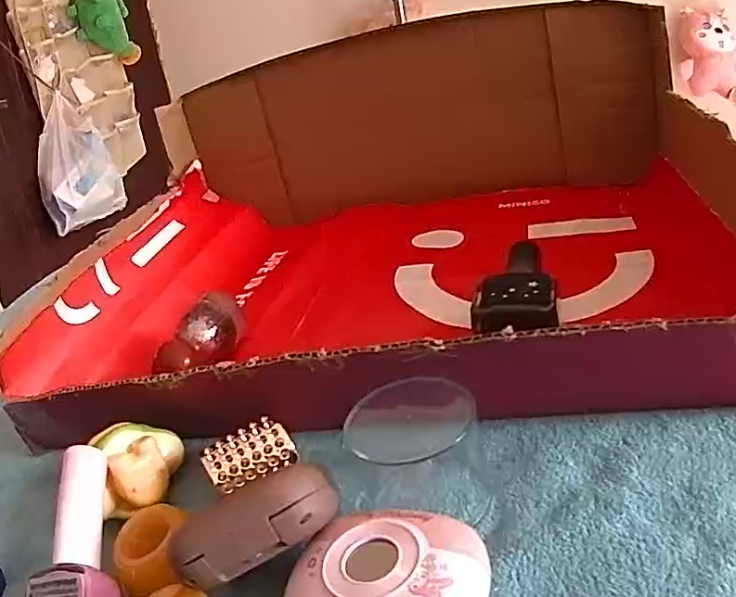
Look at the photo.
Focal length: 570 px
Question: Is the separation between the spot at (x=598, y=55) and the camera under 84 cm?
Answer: Yes.

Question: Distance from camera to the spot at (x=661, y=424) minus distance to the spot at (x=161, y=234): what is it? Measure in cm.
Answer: Approx. -23.6 cm.

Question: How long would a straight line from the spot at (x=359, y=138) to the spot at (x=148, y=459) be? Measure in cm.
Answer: Approx. 29.5 cm.

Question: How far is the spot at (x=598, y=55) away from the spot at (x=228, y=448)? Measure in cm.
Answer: Approx. 33.3 cm.

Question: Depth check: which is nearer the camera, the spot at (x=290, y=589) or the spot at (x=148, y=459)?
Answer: The spot at (x=290, y=589).

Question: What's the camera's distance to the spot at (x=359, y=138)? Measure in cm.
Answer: Approx. 41.7 cm.

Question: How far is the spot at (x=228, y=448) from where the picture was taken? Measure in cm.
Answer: Approx. 18.2 cm.

